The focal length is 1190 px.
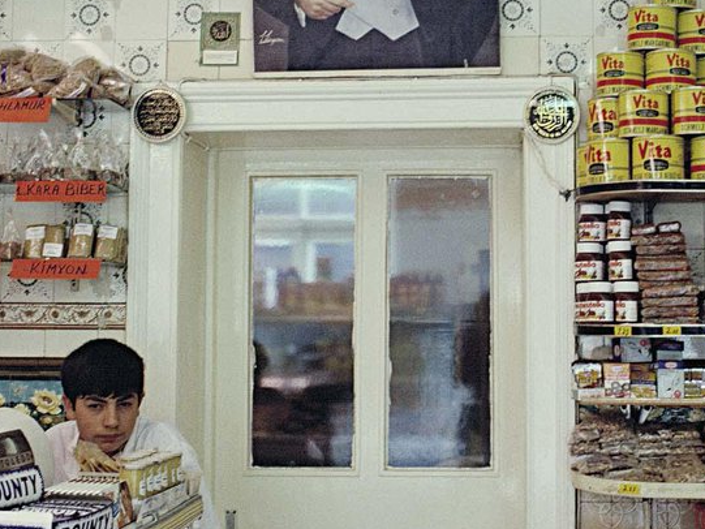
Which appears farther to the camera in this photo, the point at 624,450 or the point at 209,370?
the point at 209,370

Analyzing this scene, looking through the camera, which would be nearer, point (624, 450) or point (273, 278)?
point (624, 450)

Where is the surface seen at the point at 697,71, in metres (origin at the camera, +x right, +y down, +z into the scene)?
(1.11, -0.62, 3.73)

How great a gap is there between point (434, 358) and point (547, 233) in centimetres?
69

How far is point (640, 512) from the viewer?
3.84m

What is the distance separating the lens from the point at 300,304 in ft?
14.4

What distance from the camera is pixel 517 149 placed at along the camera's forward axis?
4.28 m

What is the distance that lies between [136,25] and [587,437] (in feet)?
6.81

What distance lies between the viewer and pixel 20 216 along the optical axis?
165 inches

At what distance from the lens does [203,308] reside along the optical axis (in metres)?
4.34

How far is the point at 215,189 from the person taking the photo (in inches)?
174

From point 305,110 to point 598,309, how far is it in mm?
1207

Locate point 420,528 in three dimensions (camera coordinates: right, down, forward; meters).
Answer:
(0.24, 0.93, 4.24)

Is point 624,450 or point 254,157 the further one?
point 254,157

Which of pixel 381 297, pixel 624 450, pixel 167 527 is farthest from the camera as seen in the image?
pixel 381 297

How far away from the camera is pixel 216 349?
172 inches

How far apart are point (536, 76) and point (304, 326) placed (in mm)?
1240

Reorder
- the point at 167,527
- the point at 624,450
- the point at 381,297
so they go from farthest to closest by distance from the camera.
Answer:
the point at 381,297
the point at 624,450
the point at 167,527

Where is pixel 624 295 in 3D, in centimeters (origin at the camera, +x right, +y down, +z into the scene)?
(84, 10, 360)

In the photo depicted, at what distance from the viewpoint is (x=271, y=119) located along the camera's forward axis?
160 inches

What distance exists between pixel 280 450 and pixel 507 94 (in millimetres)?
1509

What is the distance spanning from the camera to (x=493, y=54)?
12.9ft

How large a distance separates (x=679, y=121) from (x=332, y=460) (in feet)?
5.68
